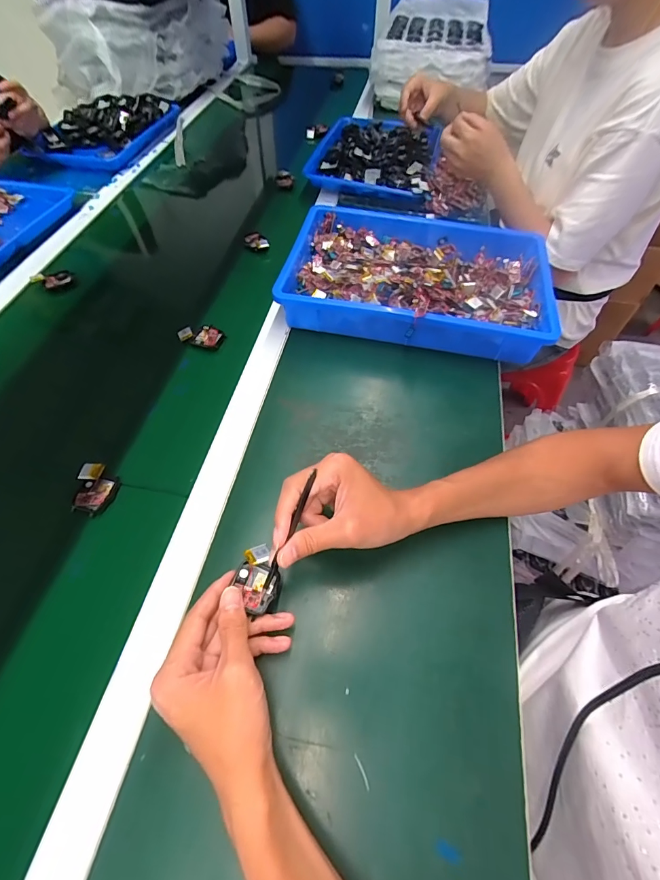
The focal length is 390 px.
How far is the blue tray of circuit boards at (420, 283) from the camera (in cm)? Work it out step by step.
Opposite edges: (278, 275), (560, 321)
Actual span ≈ 43.2 cm
Span in the image = √((560 - 278)² + (321 - 275)²) = 286 px
Depth = focal length × actual span / span in the image = 390 × 43.2 / 286 = 58.9 cm
